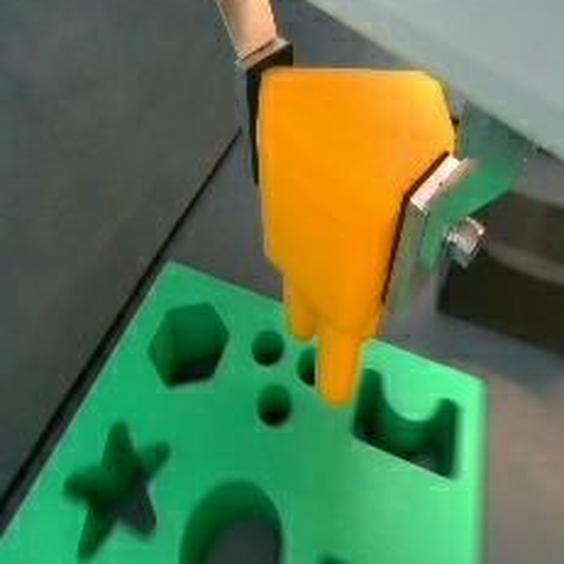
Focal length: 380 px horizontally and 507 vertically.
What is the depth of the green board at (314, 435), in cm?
22.2
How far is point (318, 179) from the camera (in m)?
0.125
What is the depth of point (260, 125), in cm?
13.9
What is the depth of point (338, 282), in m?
0.139
